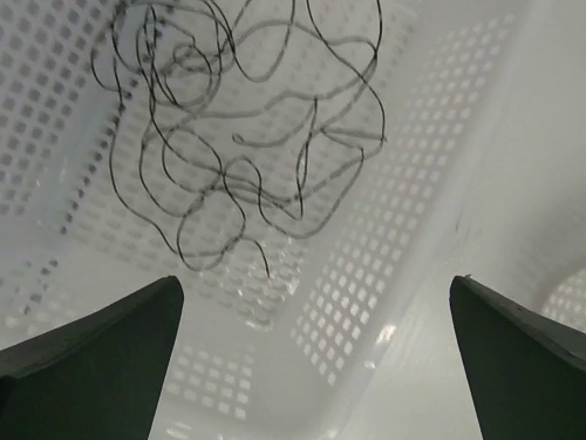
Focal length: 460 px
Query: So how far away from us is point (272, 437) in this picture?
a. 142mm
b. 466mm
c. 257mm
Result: c
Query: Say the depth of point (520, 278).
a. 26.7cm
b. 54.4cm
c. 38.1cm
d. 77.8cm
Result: c
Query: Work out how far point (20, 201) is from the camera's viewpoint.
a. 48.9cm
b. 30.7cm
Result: b
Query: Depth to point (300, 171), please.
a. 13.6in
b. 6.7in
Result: a
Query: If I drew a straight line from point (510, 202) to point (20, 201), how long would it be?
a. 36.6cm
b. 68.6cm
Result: a
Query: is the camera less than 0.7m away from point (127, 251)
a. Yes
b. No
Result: a
